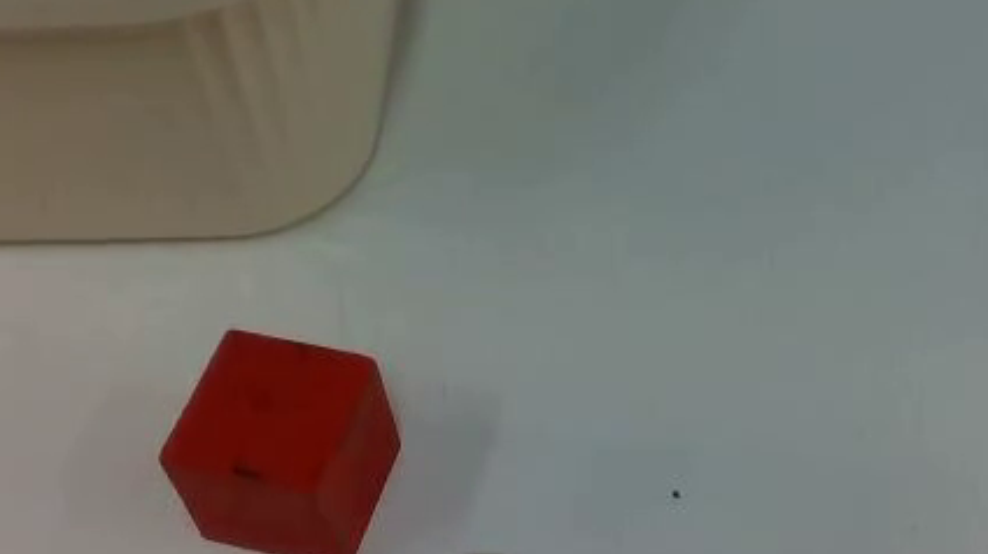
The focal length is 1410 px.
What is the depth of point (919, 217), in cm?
52.9
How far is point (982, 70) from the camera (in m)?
0.577
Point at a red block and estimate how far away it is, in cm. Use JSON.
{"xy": [283, 443], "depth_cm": 42.0}
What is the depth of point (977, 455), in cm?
46.2
